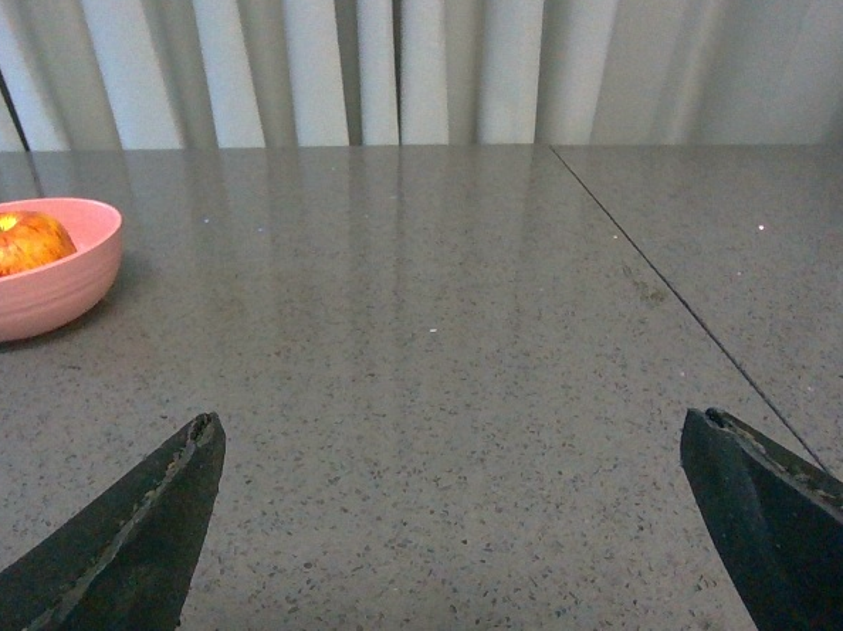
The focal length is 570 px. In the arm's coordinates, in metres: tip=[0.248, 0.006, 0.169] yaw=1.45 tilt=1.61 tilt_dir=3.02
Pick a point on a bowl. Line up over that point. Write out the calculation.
Bowl: at (20, 298)
Going straight down, the gripper lands: below the picture
Error right in the picture ≈ -0.209 m
Error up in the picture ≈ 0.186 m
Picture right, in the arm's axes = (cos(yaw), sin(yaw)) = (cos(1.45), sin(1.45)) = (0.121, 0.993)
Picture up, in the arm's axes = (-sin(yaw), cos(yaw)) = (-0.993, 0.121)
Move = error right × picture right + error up × picture up = -0.209 × (0.121, 0.993) + 0.186 × (-0.993, 0.121) = (-0.210, -0.185) m
Target = tip + move = (0.248, 0.006) + (-0.210, -0.185) = (0.038, -0.179) m
Length of the move = √((-0.210)² + (-0.185)²) = 0.280 m
Lined up to begin with (within 0.02 m)? 0.280 ≥ 0.02, so no
